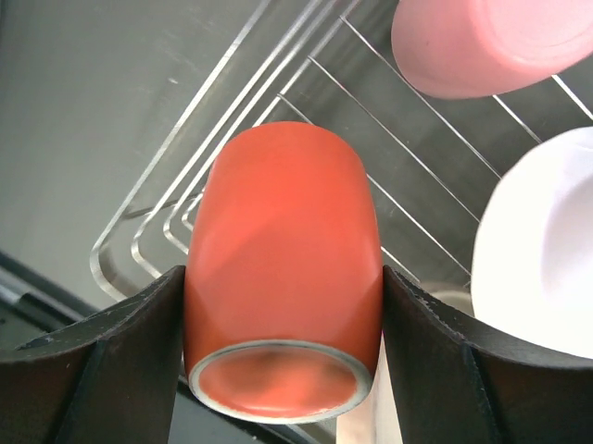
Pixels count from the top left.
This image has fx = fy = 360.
**Tell me if the orange mug would slide into a 0.1 meters opening without touching the sides. True or false?**
True

**I'd like the real length of the orange mug, please. (in meters) Just the number.**
0.119

